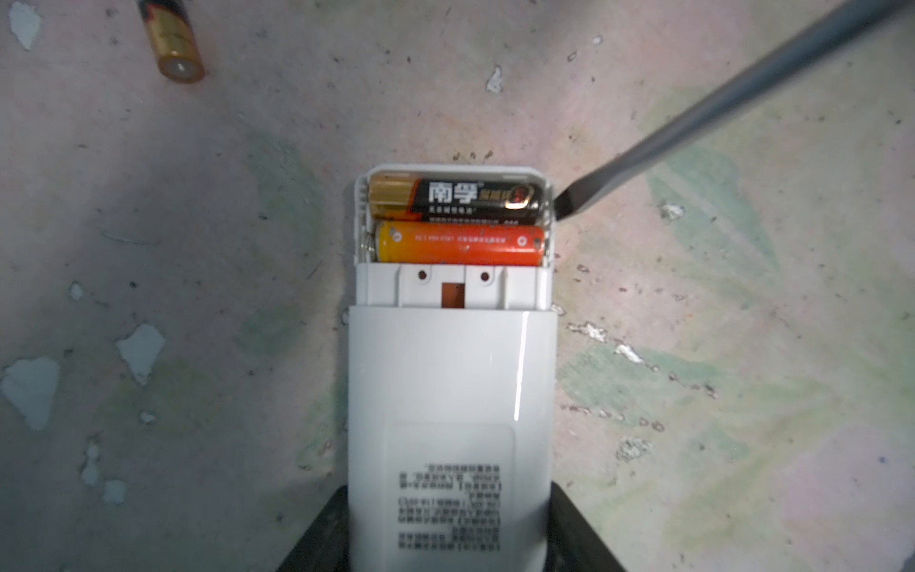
### i need the depth for the orange battery at pixel (x=411, y=243)
In centimetres, please. Number only.
8.1

